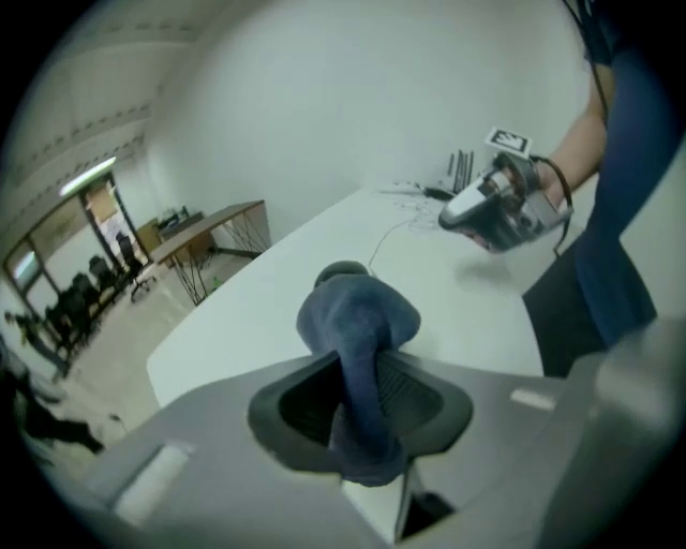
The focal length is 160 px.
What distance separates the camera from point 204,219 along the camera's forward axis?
1183mm

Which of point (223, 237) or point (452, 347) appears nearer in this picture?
point (452, 347)

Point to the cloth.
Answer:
[359,316]

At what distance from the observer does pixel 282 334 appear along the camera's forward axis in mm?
213

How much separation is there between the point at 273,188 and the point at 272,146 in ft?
1.097

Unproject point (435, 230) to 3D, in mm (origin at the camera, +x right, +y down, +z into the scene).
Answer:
(233, -118, 408)

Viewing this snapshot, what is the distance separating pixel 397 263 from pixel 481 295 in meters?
0.161

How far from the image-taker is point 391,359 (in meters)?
0.078

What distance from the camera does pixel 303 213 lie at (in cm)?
124.5

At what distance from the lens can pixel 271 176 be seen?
1.117 meters

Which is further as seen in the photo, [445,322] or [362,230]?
[362,230]

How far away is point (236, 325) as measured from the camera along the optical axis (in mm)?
229

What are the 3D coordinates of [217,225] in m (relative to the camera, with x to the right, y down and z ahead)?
(-0.992, -0.351, 0.976)

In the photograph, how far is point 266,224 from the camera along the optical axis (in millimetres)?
1457

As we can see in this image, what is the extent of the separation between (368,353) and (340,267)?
0.247 ft

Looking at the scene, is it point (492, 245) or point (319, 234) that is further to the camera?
point (319, 234)

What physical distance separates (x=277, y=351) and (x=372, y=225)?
399mm

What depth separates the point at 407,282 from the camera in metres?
0.265
